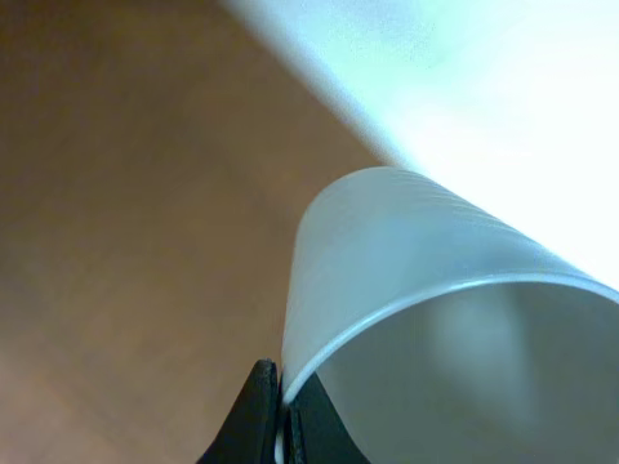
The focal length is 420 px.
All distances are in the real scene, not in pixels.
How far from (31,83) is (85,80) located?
0.160 feet

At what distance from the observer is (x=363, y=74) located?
456mm

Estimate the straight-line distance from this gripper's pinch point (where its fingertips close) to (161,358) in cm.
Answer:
31.1

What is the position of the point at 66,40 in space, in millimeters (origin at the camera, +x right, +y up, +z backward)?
(-249, 196, -412)

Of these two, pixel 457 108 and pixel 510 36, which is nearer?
pixel 510 36

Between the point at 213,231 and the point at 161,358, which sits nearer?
the point at 161,358

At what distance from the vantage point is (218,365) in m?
0.384

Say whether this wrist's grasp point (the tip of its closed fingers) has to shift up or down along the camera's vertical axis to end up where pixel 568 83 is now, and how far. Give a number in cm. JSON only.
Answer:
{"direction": "up", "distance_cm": 15.2}

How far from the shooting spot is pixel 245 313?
40.6 centimetres

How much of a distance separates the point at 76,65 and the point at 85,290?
230 millimetres

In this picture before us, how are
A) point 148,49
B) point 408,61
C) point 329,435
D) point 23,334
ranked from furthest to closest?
point 148,49 > point 408,61 > point 23,334 > point 329,435

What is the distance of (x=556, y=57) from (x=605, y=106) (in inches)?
2.14

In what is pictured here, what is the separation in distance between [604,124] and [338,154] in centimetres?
25.2

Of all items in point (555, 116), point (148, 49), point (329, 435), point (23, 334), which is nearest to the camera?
point (329, 435)

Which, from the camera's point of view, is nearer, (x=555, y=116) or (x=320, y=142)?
(x=555, y=116)

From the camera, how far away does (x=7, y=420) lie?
31.4cm

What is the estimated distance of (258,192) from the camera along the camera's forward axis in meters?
0.445

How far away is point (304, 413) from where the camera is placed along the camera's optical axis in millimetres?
68

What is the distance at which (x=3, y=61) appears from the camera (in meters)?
0.384

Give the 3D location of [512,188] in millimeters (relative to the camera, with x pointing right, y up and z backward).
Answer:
(209, 44, -441)

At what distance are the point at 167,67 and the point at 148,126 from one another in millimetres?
76

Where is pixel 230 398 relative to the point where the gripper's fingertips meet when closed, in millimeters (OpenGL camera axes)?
(-67, -119, -285)

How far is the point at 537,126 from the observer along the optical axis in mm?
381

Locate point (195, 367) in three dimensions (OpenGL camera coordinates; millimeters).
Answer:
(-104, -124, -376)

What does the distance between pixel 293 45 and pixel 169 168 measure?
0.208 metres

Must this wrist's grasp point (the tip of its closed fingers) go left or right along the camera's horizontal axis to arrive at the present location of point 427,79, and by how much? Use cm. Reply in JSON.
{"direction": "right", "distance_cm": 12.0}

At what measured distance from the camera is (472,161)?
448mm
